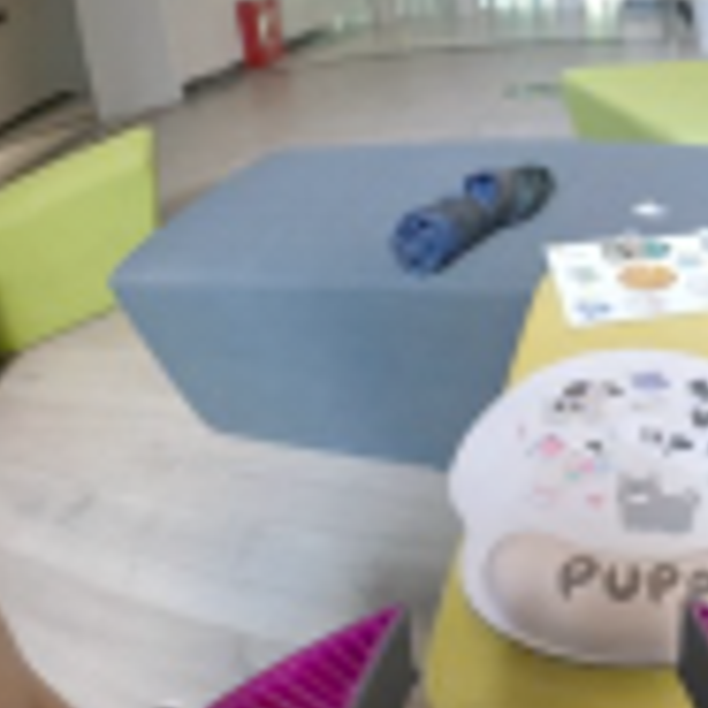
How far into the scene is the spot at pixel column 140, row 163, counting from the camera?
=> 1.53 m
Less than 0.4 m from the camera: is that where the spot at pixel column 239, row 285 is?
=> No
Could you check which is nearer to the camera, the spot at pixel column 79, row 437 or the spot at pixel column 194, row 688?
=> The spot at pixel column 194, row 688
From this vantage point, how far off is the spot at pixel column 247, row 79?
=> 4.79 m
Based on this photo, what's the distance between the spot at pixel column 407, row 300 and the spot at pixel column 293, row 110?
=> 3.03 m
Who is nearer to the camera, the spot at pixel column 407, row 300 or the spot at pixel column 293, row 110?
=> The spot at pixel column 407, row 300
